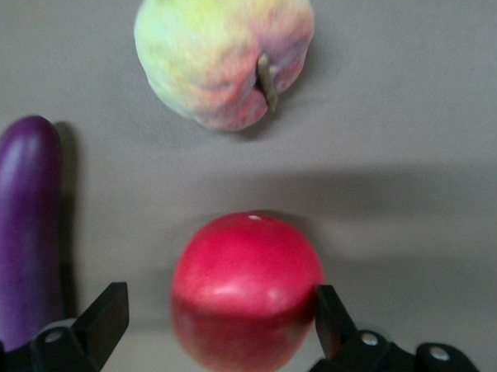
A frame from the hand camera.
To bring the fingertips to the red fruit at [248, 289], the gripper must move 0.5 inches to the right, 0.6 inches up and 1.1 inches back.
